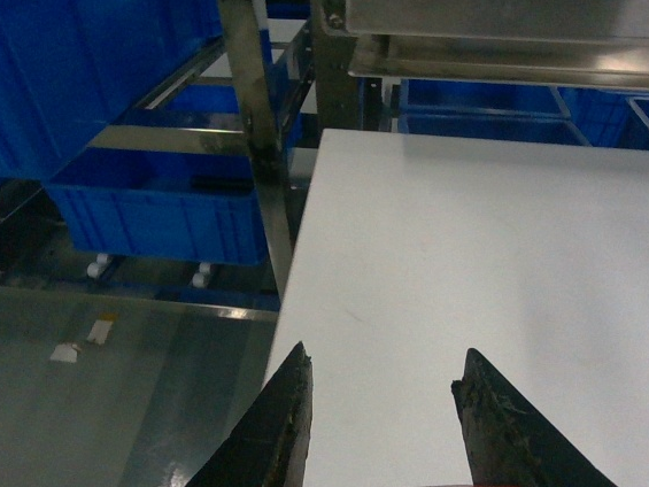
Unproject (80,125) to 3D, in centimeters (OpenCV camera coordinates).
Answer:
(-26.2, -12.7, 51.0)

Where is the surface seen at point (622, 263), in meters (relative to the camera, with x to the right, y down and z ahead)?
(0.231, 0.016, 0.346)

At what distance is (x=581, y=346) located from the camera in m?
0.30

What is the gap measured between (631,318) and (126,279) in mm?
1018

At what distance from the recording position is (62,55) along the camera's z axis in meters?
0.47

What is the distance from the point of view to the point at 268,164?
594 millimetres

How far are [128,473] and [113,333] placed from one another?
14.13 inches

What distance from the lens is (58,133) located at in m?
0.48

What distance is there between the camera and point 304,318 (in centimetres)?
32.2

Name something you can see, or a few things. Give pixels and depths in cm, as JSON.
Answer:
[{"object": "white tabletop", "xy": [484, 260], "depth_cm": 35.4}]

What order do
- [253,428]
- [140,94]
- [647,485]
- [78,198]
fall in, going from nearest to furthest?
1. [253,428]
2. [647,485]
3. [140,94]
4. [78,198]

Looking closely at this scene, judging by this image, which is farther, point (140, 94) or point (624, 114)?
point (624, 114)

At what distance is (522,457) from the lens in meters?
0.07

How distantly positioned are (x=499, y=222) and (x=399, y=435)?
0.20 meters

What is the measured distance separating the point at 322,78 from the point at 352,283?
28.1cm

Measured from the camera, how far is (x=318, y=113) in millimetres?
554

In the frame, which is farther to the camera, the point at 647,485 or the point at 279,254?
the point at 279,254

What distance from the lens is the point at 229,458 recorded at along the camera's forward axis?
0.07 m
